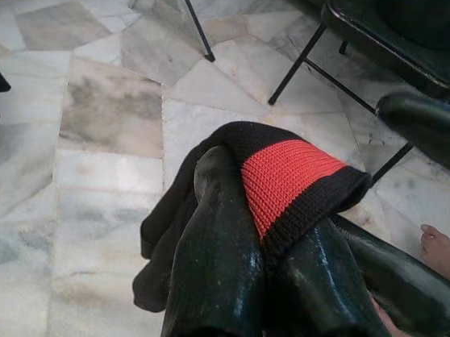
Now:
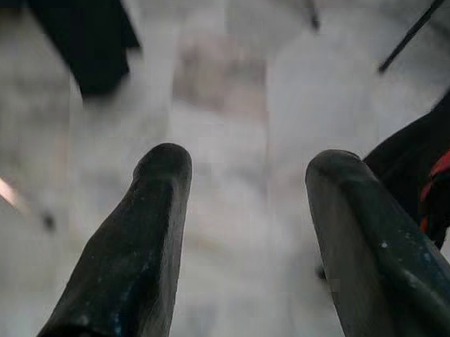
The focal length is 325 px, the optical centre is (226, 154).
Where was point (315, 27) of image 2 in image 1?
[210, 60]
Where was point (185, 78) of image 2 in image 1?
[74, 117]
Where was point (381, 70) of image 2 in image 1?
[270, 103]
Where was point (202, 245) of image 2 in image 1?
[96, 301]
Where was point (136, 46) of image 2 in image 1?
[7, 89]
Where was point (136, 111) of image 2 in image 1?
[17, 157]
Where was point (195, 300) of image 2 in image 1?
out of view
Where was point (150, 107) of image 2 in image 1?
[34, 151]
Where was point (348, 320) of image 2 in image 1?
on the gripper
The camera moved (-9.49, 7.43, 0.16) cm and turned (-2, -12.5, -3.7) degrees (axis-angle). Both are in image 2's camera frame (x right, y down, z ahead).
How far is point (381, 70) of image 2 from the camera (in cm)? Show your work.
Match in image 1: (270, 103)
Lens distortion: small
Without the rotation = (270, 103) rotated by (2, 12.5, 3.7) degrees = (350, 94)
Disparity in x = 350 - 381 = -31 px
Pixels from centre = 350 - 226 = 124 px
Depth = (focal length * move right - pixels from centre * move ahead) / disparity = (325 * (-9.49) - 124 * 0.16) / (-31) = (-3084.25 - 19.84) / (-31) = -3104.09 / (-31) = 100.1 cm
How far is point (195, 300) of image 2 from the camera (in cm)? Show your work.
Match in image 1: out of view, so can't triangulate
Estimated depth: about 77.0 cm
